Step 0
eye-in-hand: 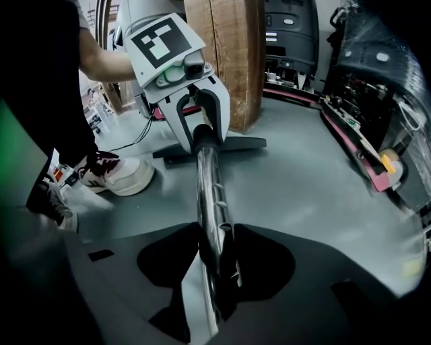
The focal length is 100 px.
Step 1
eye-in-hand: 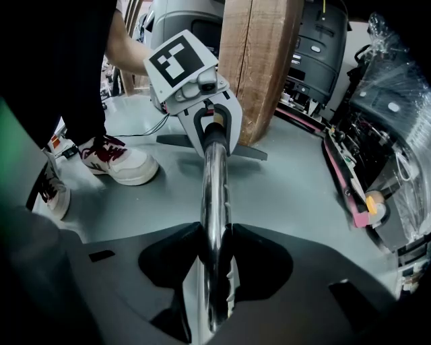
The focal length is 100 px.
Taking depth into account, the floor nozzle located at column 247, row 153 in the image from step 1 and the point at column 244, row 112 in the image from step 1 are 125mm apart.
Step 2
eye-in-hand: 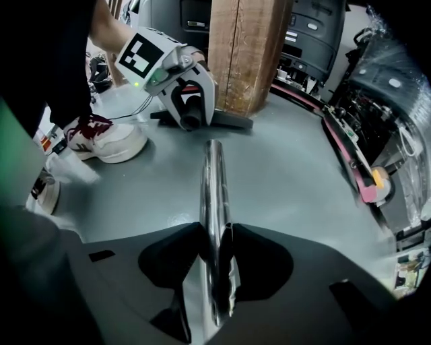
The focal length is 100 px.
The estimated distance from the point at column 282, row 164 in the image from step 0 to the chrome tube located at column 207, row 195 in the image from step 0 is 200mm.
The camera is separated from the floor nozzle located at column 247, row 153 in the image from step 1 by 218mm.
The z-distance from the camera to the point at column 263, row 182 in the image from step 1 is 255mm.
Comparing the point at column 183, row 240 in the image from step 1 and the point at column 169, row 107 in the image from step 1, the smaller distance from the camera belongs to the point at column 183, row 240 in the image from step 1.
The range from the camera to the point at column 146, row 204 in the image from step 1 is 192mm.
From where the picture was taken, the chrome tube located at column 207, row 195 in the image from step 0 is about 109mm away.
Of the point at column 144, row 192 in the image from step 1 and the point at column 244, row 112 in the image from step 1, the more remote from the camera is the point at column 244, row 112 in the image from step 1.
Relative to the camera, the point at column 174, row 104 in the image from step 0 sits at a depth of 124mm.
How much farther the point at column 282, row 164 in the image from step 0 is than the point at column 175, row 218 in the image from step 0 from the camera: 49mm.
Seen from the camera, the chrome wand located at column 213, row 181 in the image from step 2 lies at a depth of 118mm.
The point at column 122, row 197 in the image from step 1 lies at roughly 193mm from the camera.
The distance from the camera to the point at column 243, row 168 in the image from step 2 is 191mm.
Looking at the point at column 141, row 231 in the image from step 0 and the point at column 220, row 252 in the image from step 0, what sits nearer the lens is the point at column 220, row 252 in the image from step 0.
